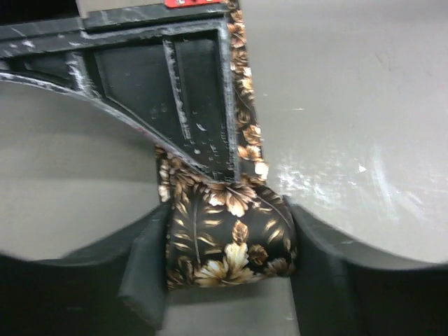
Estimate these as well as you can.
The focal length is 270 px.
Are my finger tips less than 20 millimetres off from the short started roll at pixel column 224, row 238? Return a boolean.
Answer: False
